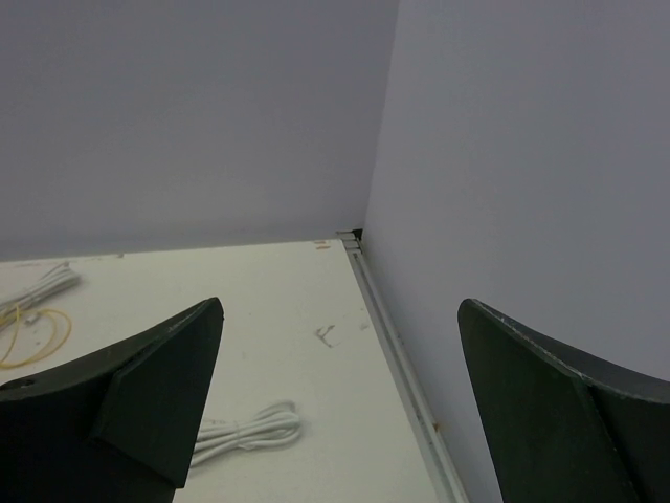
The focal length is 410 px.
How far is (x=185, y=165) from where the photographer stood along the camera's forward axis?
0.754 m

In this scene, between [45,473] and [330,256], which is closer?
[45,473]

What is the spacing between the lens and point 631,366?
0.323m

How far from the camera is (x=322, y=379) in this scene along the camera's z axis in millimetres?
626

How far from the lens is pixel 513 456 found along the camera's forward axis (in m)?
0.102

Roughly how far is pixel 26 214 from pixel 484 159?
2.580 ft

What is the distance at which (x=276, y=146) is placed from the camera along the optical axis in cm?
77.4

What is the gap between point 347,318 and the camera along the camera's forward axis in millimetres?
727

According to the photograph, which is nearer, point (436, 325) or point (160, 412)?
point (160, 412)

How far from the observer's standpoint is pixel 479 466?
536mm

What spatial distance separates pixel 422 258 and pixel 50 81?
634mm

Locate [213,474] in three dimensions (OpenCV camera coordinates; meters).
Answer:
(-0.162, 0.268, 0.507)

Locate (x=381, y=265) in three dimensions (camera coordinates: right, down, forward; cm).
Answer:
(7.8, 1.5, 84.9)

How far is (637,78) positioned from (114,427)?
1.269ft

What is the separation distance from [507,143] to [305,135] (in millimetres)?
425

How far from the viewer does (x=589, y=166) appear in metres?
0.350

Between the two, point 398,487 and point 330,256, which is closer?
point 398,487
